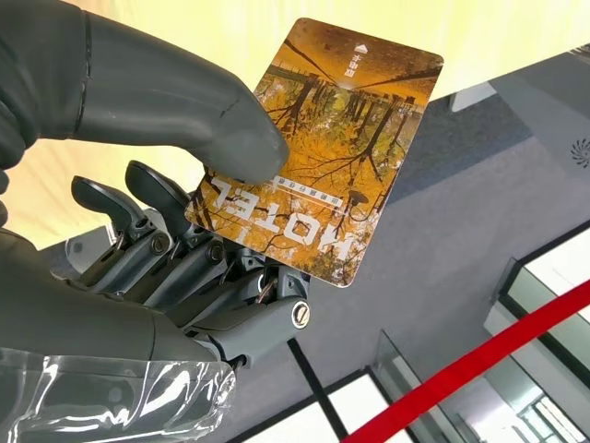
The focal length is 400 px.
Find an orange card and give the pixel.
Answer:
[331, 129]

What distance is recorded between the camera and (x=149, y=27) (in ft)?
0.686

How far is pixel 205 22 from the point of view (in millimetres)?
223

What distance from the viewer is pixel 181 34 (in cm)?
22.1

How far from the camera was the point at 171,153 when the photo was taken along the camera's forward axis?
26.7 cm
